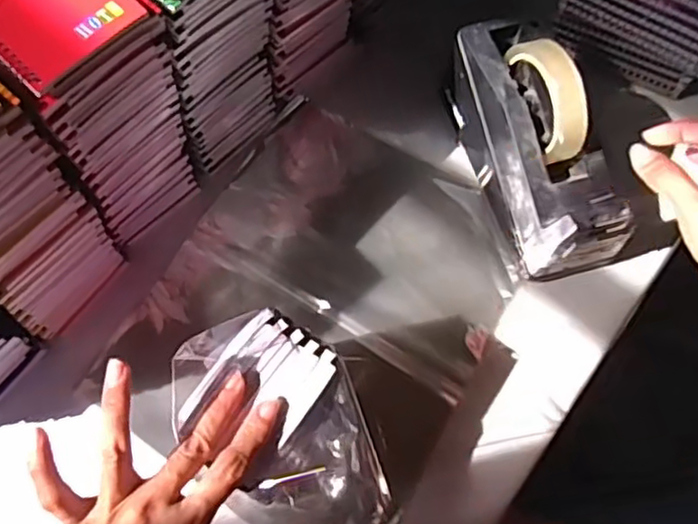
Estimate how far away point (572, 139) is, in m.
0.474
